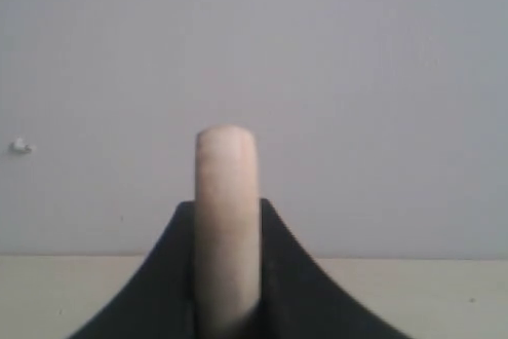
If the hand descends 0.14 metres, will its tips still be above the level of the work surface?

yes

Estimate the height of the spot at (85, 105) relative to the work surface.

0.164 metres

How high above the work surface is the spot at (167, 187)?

0.076 metres

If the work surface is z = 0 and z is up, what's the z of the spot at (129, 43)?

0.216 metres

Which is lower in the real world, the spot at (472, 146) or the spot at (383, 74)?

the spot at (472, 146)

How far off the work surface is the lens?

0.323 metres

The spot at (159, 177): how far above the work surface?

0.087 metres

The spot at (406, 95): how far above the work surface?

0.155 metres

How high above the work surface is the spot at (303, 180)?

0.081 metres

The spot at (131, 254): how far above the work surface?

0.000 metres

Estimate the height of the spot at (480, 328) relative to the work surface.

0.000 metres

